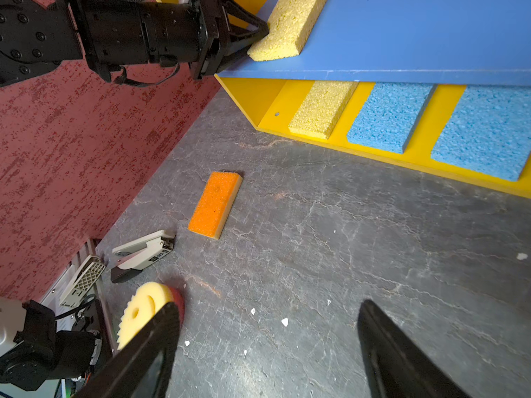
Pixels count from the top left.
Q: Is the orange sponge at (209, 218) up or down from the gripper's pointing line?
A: In the tool frame, the vertical direction toward the orange sponge at (209, 218) is down.
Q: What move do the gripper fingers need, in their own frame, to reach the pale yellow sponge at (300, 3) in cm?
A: Estimate: 4.6 cm right, 14.6 cm up and 31.5 cm forward.
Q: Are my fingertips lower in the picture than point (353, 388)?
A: No.
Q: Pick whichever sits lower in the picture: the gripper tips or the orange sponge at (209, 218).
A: The gripper tips are lower in the picture.
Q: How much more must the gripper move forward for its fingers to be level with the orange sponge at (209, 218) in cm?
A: 27.9 cm.
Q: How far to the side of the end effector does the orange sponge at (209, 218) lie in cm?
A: 9.8 cm left, roughly.
